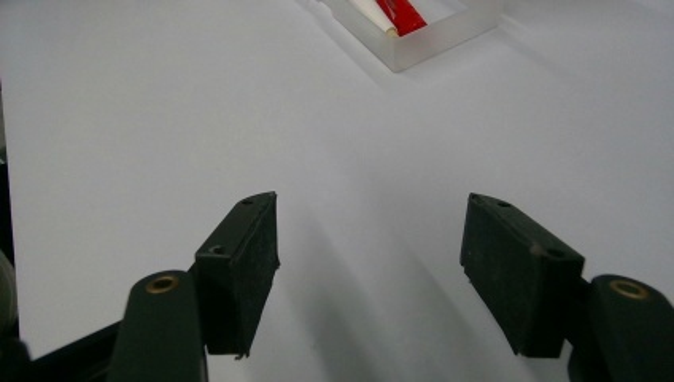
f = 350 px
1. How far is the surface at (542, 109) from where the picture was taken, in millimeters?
151
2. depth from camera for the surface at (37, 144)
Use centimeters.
19
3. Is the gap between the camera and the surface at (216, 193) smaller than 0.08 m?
No.
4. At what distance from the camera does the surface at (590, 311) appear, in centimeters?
6
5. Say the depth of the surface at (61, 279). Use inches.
5
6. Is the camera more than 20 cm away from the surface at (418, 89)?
No.
